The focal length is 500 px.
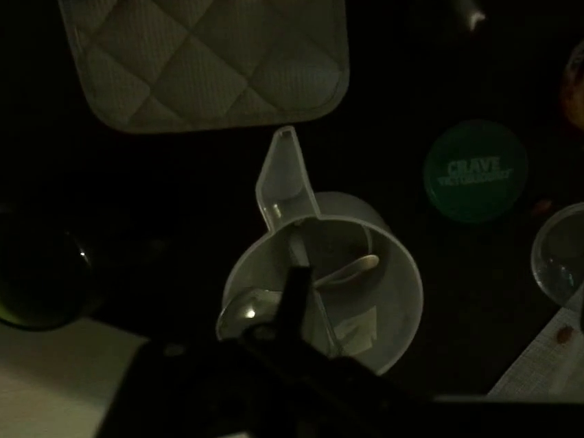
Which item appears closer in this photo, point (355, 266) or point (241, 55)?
point (241, 55)

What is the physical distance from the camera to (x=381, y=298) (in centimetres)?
40.9

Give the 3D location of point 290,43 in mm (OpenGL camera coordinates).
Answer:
(0, 129, -376)

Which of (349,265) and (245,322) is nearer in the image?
(245,322)

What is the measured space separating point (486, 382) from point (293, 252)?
9.36 inches

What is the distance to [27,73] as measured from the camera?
0.421 m

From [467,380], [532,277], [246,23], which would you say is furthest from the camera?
[467,380]

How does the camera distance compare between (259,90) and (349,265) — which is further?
(349,265)

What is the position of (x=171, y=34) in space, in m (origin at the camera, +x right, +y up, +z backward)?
(-0.086, 0.134, -0.384)

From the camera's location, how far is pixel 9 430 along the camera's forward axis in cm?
35.5

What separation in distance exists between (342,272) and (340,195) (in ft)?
0.255

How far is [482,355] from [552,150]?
19.8 cm

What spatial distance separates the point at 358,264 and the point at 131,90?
228mm

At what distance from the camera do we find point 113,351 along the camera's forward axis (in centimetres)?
45.8

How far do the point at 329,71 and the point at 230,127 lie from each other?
88 mm

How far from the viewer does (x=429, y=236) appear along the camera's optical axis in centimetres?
42.3

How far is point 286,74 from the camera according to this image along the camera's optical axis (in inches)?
15.08

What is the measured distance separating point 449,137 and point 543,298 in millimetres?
171

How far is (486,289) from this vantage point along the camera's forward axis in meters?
0.431

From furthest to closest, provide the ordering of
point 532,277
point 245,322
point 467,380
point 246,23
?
1. point 467,380
2. point 532,277
3. point 246,23
4. point 245,322

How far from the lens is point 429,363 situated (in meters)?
0.462

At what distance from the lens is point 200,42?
1.257 feet

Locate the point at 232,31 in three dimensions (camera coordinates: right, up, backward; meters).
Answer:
(-0.042, 0.136, -0.378)
